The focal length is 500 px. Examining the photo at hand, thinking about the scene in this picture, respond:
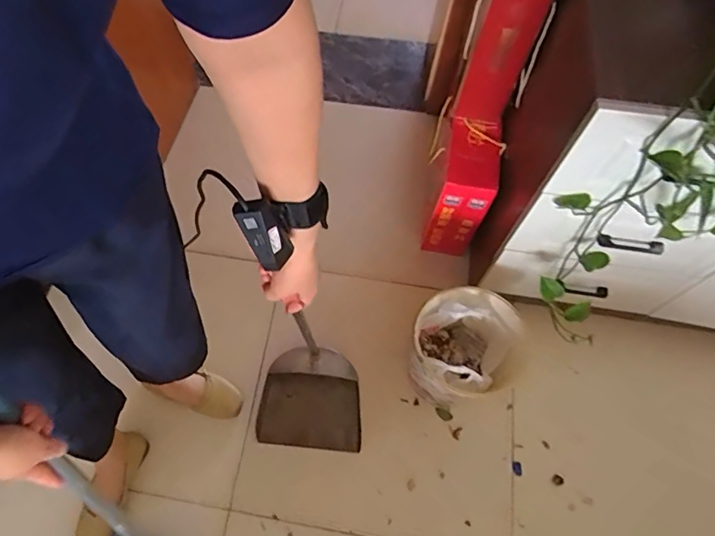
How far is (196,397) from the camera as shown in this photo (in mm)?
1096

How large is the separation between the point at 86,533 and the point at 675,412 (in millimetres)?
1333

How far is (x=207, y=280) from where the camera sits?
1.370 metres

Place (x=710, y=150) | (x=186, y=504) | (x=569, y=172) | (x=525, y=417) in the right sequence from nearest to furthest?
(x=710, y=150)
(x=569, y=172)
(x=186, y=504)
(x=525, y=417)

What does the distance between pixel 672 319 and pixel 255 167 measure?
3.856ft

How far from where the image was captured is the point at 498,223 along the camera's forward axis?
1.176 meters

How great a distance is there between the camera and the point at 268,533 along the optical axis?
3.423 feet

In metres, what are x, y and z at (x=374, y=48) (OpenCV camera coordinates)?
(0.048, -0.694, 1.623)

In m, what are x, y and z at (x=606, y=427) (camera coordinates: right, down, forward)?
(0.561, 0.367, 1.211)

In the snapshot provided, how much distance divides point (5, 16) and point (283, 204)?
27.1 cm

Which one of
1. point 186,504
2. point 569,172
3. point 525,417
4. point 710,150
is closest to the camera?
point 710,150

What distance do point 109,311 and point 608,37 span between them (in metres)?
0.829

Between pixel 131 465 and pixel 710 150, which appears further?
pixel 131 465

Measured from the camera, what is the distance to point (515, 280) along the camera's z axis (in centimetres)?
115.8

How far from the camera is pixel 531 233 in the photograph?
3.262 feet

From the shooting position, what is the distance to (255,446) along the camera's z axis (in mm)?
1114

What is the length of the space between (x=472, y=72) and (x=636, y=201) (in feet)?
1.446

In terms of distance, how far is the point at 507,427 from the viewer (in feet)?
3.878

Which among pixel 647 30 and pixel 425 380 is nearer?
pixel 647 30

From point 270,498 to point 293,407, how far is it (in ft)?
0.654

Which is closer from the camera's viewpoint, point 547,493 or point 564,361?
point 547,493

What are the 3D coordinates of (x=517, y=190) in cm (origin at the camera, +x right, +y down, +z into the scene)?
(33.2, -16.3, 110.7)

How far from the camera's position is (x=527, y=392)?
47.91 inches
